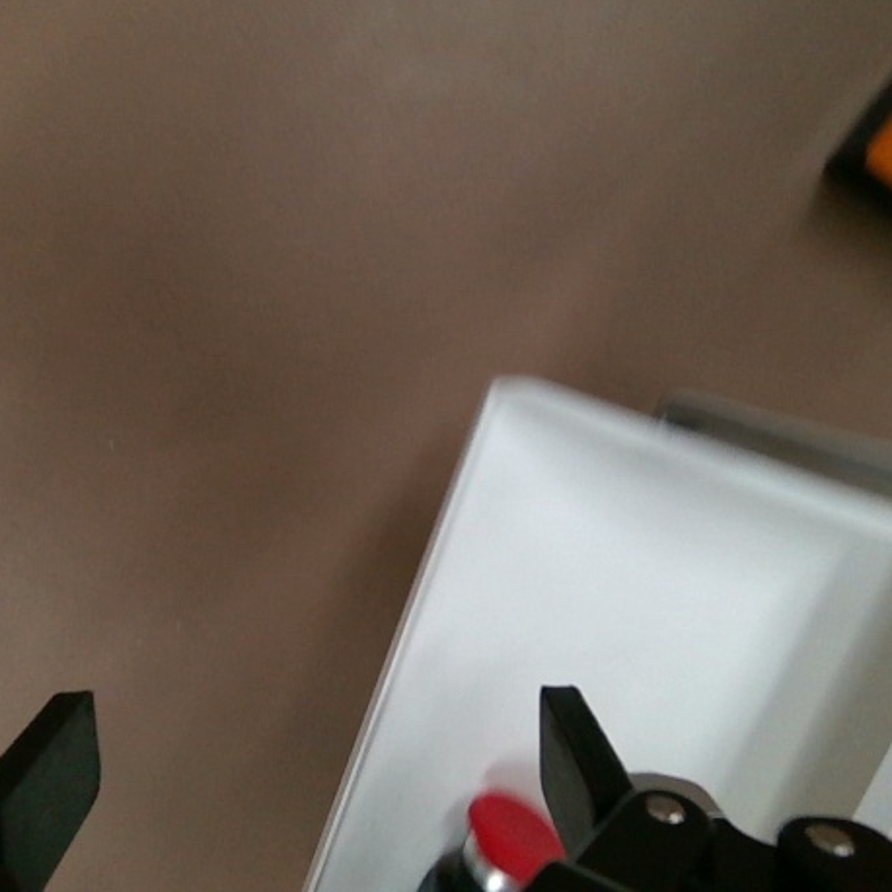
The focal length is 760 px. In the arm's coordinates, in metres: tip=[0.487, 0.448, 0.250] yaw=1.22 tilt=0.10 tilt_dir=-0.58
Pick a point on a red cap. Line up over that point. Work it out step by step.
Red cap: pixel (517, 842)
Going straight down, the gripper lands at: (354, 440)
Offset right in the picture ≈ 0.058 m
Offset up in the picture ≈ -0.096 m
Picture right, in the arm's axes = (cos(yaw), sin(yaw)) = (cos(1.22), sin(1.22)) = (0.344, 0.939)
Picture up, in the arm's axes = (-sin(yaw), cos(yaw)) = (-0.939, 0.344)
Move = offset right * picture right + offset up * picture up = 0.058 * (0.344, 0.939) + (-0.096) * (-0.939, 0.344) = (0.110, 0.021) m
Target = tip + move = (0.487, 0.448) + (0.110, 0.021) = (0.597, 0.469) m
Length of the move = sqrt(0.110^2 + 0.021^2) = 0.112 m
Lined up already (within 0.02 m)? 0.112 >= 0.02, so no
